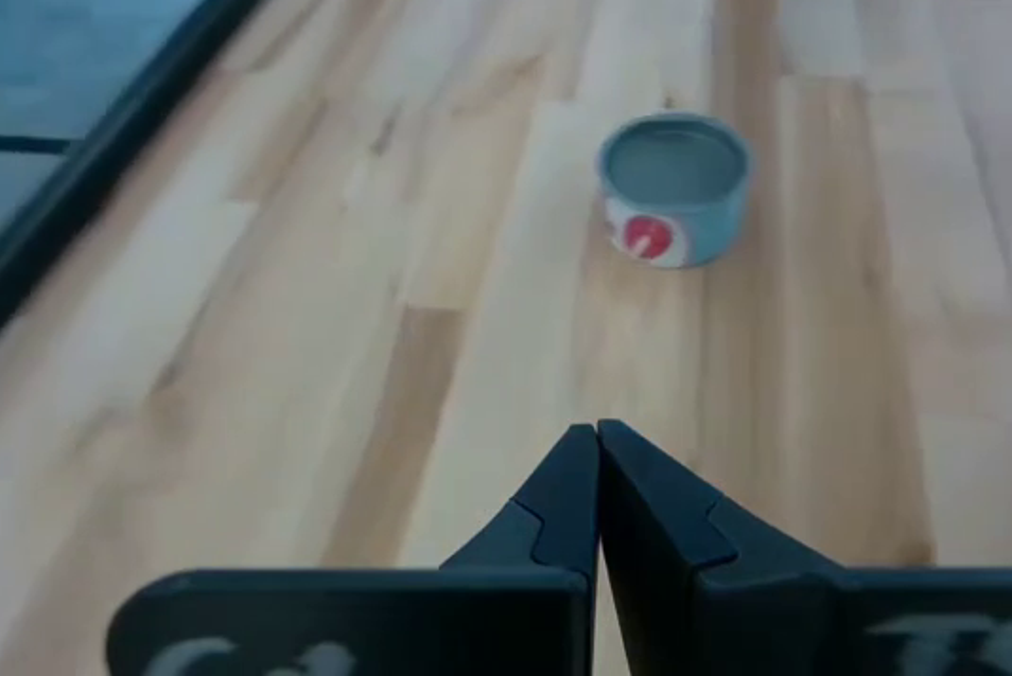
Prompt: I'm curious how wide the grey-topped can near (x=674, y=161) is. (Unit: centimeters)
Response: about 6.1cm

